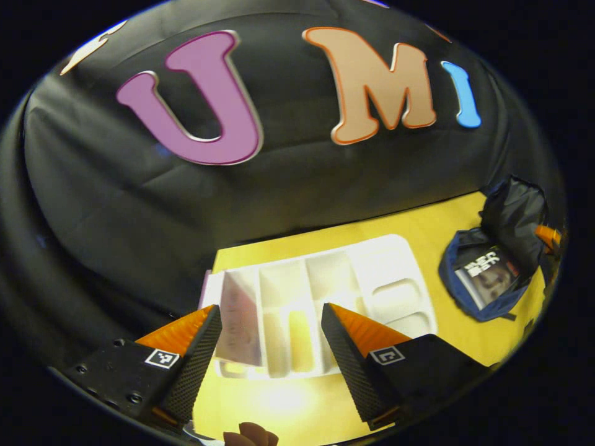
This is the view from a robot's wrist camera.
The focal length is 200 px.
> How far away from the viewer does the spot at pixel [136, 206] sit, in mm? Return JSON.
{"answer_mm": 388}
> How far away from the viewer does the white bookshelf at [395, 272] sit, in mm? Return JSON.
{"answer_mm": 300}
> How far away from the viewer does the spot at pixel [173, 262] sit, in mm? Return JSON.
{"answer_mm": 517}
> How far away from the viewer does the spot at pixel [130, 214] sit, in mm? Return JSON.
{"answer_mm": 375}
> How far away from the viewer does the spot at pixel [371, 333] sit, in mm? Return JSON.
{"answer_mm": 96}
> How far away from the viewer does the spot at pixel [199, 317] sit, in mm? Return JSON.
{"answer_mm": 109}
